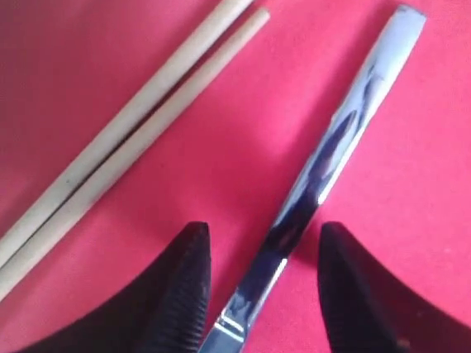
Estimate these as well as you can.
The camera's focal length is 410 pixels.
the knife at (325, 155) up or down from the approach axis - Up
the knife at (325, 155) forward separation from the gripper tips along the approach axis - 1.8 centimetres
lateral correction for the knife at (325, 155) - Right
